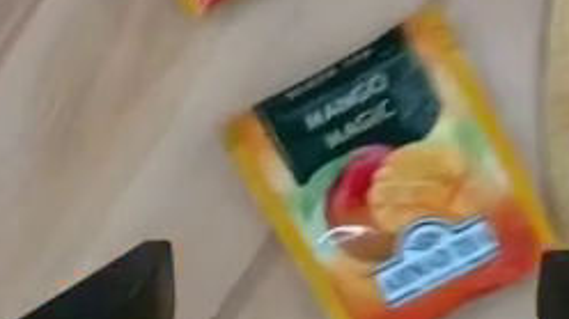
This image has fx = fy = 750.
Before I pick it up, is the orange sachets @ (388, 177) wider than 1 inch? Yes.
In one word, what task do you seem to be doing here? Picking
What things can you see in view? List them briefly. Colourful sachet, part of another packet, black gripper fingers, pale surface
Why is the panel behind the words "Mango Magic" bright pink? It isn't pink; the panel behind those words is a very dark green.
